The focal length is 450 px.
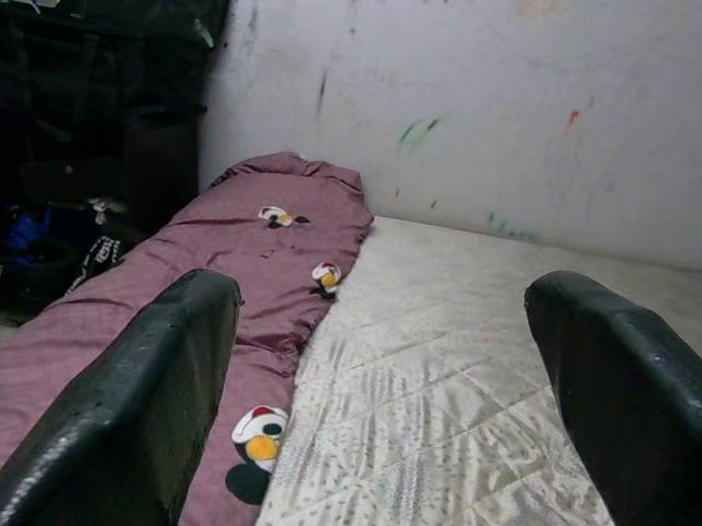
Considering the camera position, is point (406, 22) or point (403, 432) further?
point (406, 22)

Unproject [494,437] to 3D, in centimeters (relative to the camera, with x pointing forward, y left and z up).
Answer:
(63.5, -20.5, -25.6)

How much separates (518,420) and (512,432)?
0.03 meters

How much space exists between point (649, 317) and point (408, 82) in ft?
4.32

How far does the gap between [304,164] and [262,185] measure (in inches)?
6.44

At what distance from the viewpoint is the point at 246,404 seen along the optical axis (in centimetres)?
60.6

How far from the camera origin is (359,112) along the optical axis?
133.2 centimetres

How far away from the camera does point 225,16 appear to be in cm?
129.1

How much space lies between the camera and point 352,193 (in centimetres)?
131.5

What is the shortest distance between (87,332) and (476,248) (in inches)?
38.40

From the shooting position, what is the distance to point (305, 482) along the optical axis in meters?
0.54

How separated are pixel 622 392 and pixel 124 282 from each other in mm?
916

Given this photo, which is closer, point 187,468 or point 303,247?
point 187,468

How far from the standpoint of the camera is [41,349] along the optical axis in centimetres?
66.0

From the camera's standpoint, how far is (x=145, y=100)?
1.06m

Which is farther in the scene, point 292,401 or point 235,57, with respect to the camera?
point 235,57

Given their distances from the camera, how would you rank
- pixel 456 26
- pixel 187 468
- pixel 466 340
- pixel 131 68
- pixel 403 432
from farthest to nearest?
pixel 456 26 > pixel 131 68 > pixel 466 340 > pixel 403 432 > pixel 187 468

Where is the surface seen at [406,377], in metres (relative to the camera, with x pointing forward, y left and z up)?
(0.731, -0.092, -0.196)

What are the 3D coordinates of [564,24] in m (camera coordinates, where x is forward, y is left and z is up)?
(1.163, -0.559, 0.608)

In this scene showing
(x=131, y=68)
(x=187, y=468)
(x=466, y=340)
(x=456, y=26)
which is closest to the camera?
(x=187, y=468)

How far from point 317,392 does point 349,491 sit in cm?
17.0

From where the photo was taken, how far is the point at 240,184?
1.27 meters

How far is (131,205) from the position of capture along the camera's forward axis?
3.870 ft
